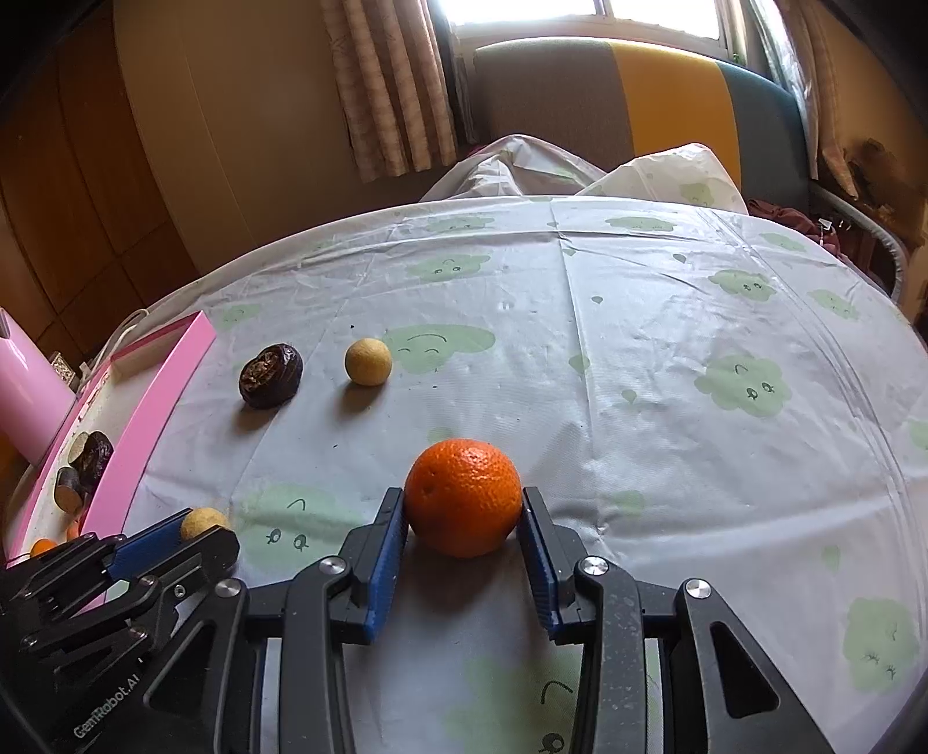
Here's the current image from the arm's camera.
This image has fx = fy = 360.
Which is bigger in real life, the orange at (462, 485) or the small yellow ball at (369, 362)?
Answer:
the orange
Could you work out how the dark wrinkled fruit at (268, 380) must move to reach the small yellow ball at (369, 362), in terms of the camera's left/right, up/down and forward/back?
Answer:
right by 2.4 in; up by 0.3 in; back by 0.2 in
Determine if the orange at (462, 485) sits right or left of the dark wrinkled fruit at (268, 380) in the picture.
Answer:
right
